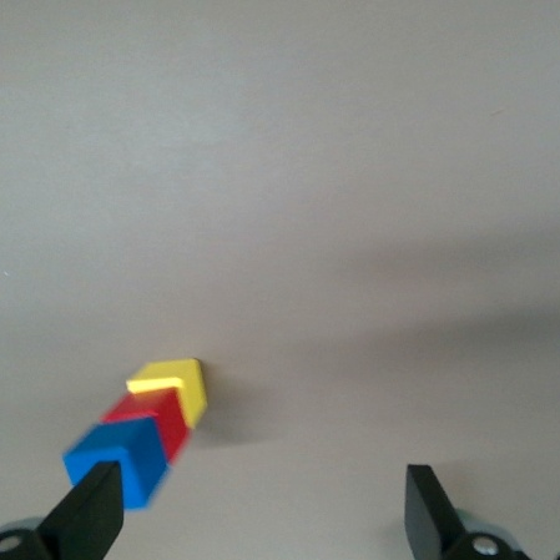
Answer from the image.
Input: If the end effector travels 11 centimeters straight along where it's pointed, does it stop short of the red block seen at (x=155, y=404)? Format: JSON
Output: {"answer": true}
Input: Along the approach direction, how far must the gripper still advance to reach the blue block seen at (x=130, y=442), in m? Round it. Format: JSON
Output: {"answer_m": 0.16}
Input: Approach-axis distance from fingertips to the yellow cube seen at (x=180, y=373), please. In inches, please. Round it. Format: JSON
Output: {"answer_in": 10}
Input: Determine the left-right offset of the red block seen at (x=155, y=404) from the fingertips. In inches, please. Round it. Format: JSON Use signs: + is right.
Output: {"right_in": -4}
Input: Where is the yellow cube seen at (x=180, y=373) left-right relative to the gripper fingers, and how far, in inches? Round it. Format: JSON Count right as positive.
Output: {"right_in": -4}
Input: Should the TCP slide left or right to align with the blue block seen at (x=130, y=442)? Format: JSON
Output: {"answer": "left"}
